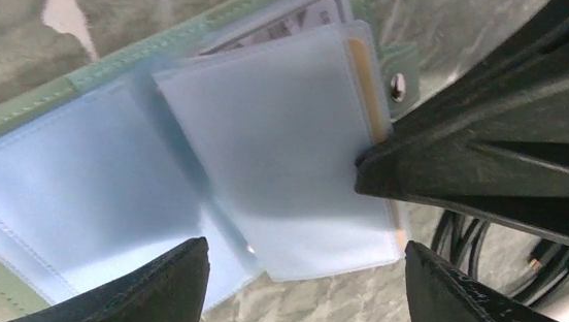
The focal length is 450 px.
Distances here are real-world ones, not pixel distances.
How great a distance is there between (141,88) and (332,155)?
0.065 metres

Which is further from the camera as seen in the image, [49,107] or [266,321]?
[266,321]

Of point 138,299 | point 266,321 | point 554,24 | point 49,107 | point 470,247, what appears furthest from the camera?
point 470,247

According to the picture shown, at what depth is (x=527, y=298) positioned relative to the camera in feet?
0.917

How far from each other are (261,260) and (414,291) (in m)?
0.065

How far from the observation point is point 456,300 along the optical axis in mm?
88

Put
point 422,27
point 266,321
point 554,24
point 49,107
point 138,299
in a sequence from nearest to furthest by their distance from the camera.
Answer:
point 138,299
point 554,24
point 49,107
point 422,27
point 266,321

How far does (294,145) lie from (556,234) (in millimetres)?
89

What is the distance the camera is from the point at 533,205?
137 mm

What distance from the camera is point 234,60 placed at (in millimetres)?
133

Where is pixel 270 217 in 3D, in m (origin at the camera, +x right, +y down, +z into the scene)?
(-0.005, 0.020, 0.158)

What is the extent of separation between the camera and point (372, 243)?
16.1cm

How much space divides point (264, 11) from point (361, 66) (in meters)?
0.046

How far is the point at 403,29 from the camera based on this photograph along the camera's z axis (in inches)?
7.15

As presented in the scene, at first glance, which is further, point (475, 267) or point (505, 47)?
point (475, 267)

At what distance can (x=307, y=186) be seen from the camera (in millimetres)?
150

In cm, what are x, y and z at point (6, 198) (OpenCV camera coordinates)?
(-8.6, 1.2, 14.4)

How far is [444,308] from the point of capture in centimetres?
9.5

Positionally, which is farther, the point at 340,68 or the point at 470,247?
the point at 470,247

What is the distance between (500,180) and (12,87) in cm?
14.8

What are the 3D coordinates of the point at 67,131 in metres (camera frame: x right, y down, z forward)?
(-0.067, -0.009, 0.145)

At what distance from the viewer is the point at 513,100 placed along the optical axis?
0.377 feet

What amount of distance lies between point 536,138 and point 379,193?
1.92 inches
